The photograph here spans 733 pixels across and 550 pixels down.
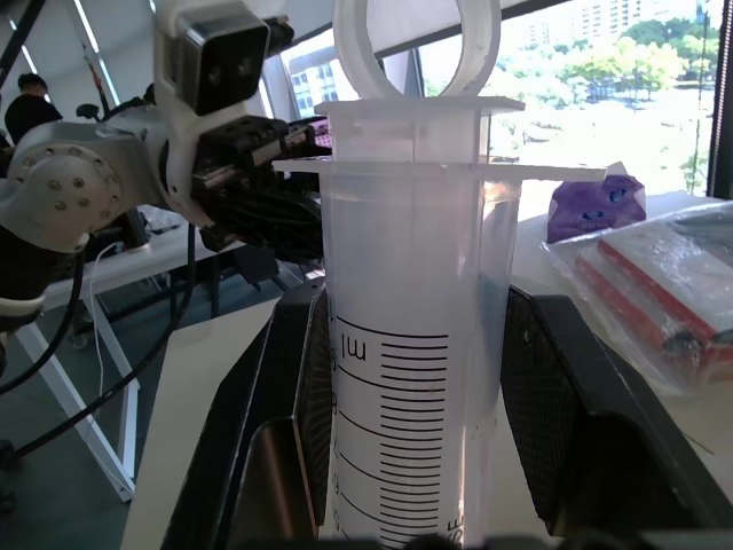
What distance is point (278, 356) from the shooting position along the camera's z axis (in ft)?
0.228

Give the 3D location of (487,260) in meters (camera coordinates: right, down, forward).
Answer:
(0.021, -0.002, 0.076)

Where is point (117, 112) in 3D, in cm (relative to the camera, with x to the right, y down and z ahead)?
(-14.3, -9.4, 26.1)

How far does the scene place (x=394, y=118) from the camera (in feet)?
0.234

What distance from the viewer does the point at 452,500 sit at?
3.65 inches

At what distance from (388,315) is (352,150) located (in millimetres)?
28

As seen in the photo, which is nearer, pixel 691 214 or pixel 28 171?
pixel 28 171

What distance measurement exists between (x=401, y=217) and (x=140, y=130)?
0.726 feet

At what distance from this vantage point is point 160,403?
434mm

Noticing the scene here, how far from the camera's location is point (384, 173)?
0.235 ft

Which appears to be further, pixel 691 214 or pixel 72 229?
pixel 691 214

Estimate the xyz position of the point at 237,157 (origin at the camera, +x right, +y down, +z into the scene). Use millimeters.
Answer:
(-56, -52, 203)

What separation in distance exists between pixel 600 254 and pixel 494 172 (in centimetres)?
42.1

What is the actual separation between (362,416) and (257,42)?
0.171m

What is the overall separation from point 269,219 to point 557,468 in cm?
15.8

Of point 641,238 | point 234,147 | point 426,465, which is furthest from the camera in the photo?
point 641,238

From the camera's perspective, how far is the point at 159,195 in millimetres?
257

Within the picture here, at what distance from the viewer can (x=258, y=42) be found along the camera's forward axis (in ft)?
0.635

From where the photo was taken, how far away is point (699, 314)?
1.052 ft

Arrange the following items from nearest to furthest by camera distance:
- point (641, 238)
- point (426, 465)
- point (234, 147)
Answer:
point (426, 465) → point (234, 147) → point (641, 238)

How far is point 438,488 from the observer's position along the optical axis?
90 mm

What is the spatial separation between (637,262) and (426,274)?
1.251 feet

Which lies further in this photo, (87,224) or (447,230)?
(87,224)
